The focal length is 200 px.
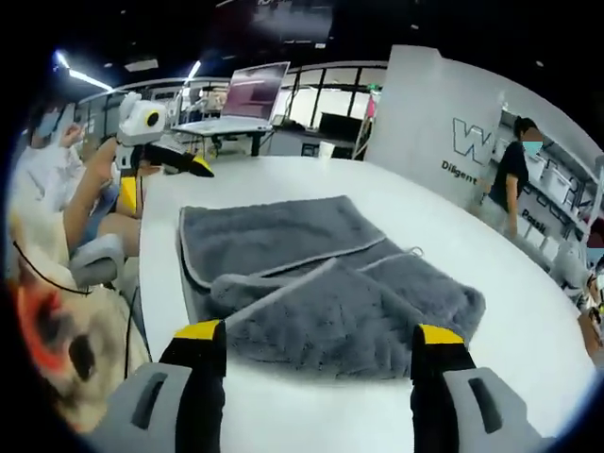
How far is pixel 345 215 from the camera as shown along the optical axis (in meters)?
0.378

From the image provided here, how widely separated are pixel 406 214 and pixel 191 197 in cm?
52.8

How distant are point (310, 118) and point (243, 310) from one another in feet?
15.986

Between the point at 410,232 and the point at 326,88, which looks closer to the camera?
the point at 410,232

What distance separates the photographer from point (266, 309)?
0.149 meters

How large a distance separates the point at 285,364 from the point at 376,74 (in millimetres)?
4253

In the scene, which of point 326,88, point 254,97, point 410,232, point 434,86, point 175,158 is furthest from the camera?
point 326,88

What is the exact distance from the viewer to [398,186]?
80.2cm

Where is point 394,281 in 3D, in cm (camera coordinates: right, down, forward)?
(11.1, 6.4, 25.1)

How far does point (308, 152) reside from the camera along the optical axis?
2275 mm

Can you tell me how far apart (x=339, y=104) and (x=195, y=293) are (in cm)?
441.7

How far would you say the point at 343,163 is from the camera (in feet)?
3.112

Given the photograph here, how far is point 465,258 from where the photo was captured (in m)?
0.369

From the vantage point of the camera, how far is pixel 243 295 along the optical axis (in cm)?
15.3

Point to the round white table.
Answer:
[528,311]

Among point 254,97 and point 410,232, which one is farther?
point 254,97

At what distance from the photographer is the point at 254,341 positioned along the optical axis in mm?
133

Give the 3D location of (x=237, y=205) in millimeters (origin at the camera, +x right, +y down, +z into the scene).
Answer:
(-143, -56, 355)
